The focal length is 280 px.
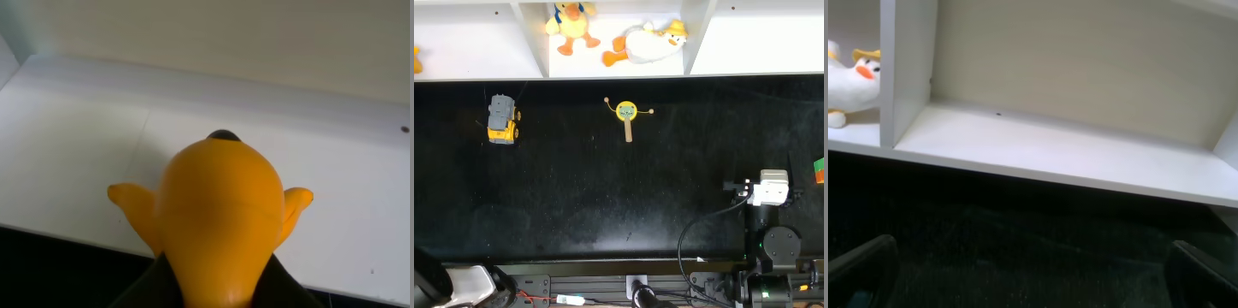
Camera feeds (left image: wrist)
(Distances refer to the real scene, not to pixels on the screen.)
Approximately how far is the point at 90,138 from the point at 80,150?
0.050 ft

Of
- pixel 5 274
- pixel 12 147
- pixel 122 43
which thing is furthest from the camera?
pixel 122 43

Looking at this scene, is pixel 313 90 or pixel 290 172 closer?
pixel 290 172

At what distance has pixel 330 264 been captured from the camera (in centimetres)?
19.5

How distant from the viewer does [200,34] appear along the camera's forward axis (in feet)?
0.852

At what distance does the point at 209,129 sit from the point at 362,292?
17.0 centimetres

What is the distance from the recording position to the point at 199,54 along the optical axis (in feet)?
0.913

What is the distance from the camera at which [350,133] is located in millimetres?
259

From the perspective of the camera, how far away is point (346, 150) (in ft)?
0.816

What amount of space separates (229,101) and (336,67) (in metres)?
0.105

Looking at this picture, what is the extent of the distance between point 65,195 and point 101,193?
29 mm

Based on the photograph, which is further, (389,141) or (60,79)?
(60,79)

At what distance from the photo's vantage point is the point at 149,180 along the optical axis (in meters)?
0.228

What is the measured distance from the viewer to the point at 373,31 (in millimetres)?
227

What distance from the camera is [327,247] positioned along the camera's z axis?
7.92 inches

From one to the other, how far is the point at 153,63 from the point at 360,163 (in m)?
0.227

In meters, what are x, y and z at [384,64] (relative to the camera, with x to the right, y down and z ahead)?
(0.161, -0.080, 0.250)

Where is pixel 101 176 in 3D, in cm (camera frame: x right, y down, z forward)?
(-8.7, 1.9, 22.9)

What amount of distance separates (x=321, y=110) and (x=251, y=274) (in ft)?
0.794

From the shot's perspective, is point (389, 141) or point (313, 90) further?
point (313, 90)

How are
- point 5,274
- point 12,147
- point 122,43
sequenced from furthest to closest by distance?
point 122,43 → point 12,147 → point 5,274

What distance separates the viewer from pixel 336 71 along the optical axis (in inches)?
10.42

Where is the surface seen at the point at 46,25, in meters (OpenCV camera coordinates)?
(-0.168, -0.136, 0.287)
